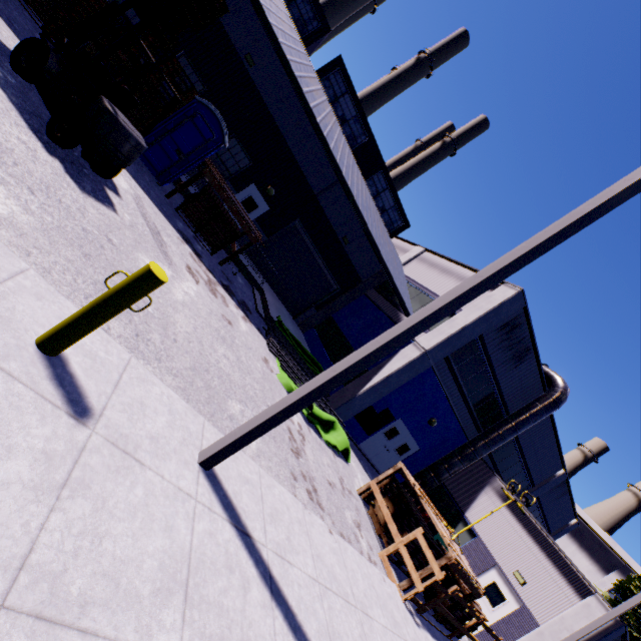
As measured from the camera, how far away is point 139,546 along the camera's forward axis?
8.21 feet

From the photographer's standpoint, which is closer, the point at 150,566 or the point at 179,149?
the point at 150,566

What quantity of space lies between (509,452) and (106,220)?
23.1 m

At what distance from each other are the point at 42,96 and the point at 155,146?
16.4 feet

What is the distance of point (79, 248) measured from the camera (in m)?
4.41

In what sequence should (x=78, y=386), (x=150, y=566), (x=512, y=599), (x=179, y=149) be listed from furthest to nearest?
1. (x=512, y=599)
2. (x=179, y=149)
3. (x=78, y=386)
4. (x=150, y=566)

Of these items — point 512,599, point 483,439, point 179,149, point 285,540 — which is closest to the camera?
point 285,540

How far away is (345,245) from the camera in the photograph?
62.7 ft

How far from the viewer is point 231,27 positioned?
1377cm

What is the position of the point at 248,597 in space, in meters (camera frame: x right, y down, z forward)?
(-0.72, 2.79, 3.23)

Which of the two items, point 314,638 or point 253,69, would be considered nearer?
point 314,638

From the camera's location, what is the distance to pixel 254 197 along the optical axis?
16891 mm

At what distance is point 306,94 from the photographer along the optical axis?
35.2 feet

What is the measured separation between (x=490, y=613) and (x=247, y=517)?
50.3 feet

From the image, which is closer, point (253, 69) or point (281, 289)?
point (253, 69)

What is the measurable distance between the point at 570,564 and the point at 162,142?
71.8 feet

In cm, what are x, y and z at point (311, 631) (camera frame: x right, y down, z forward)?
(-10, 371, 382)

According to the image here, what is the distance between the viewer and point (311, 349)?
19344 mm

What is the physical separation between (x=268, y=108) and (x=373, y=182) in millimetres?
8338

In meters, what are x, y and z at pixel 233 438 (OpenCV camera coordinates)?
(-1.01, 1.38, 3.75)

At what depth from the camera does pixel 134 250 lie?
5984 mm

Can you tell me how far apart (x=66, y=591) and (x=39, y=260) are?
10.7 feet

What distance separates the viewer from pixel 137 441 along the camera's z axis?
312 cm
